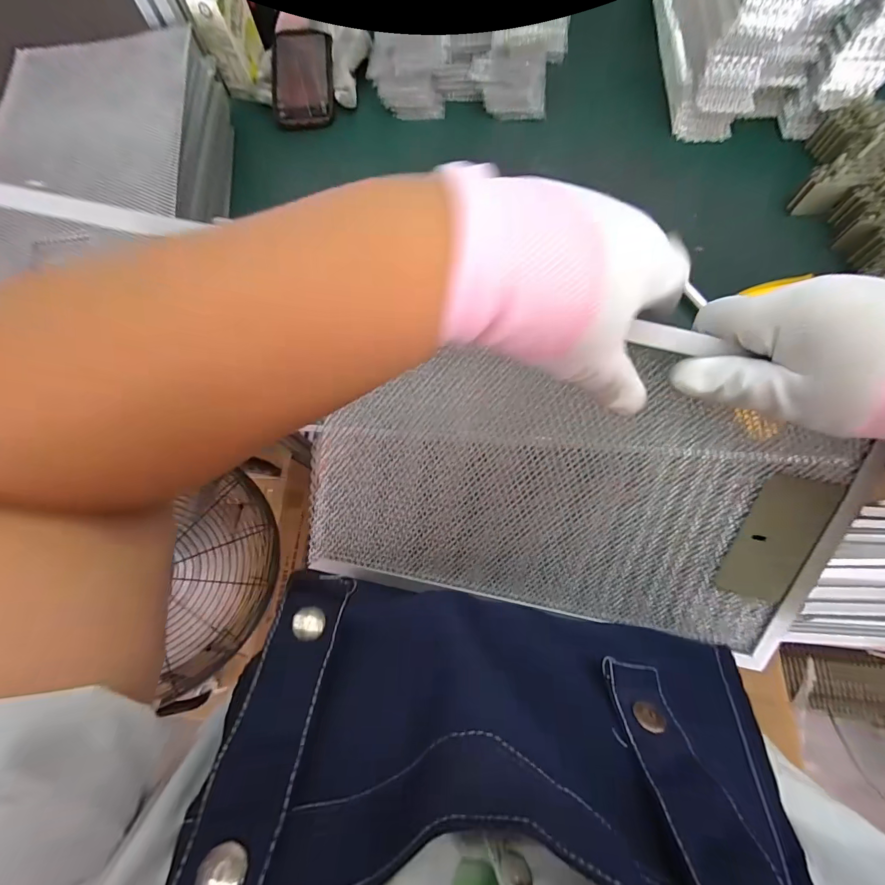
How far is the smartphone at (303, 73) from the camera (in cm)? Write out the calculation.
Edges: (300, 30), (304, 129)
True span parallel to the image plane ≈ 14.2 cm
Span in pixels = √((304 − 300)² + (129 − 30)²) = 99 px
Focal length ≈ 400 px
Depth = focal length × true span / span in pixels = 400 × 14.2 / 99 = 57.4 cm
